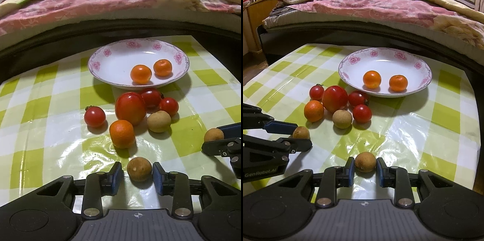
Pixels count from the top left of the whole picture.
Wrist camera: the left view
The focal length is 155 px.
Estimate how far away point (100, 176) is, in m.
0.105
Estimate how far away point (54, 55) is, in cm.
30.2
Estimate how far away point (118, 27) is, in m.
0.299
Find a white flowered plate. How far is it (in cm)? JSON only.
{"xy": [116, 55], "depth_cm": 29.6}
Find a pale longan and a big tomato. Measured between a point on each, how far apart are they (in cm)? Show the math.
Pale longan: at (158, 121), depth ~ 18.3 cm
Big tomato: at (130, 108), depth ~ 18.0 cm
Difference across the image ~ 3.6 cm
Depth difference = 18.3 - 18.0 = 0.3 cm
Straight-line distance = sqrt(difference across the image**2 + depth difference**2) = sqrt(3.6**2 + 0.3**2) = 3.6 cm
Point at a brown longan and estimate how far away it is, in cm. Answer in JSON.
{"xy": [139, 169], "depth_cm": 14.0}
